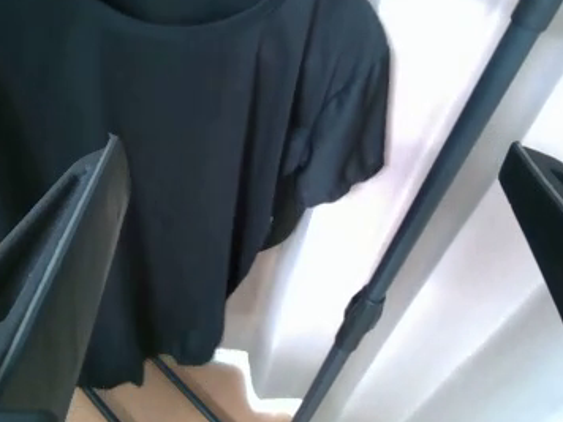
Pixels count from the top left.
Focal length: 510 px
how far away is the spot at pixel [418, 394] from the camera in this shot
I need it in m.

Somewhere near 0.930 meters.

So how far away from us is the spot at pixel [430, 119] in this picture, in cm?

60.0 centimeters, roughly.

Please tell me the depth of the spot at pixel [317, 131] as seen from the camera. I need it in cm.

Close to 58.5 centimeters.

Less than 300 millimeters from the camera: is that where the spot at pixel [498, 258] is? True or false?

False

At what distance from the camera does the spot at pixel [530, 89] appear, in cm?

Roughly 48.8 centimeters.

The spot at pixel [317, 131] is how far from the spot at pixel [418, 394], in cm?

Estimated: 57.9 centimeters.

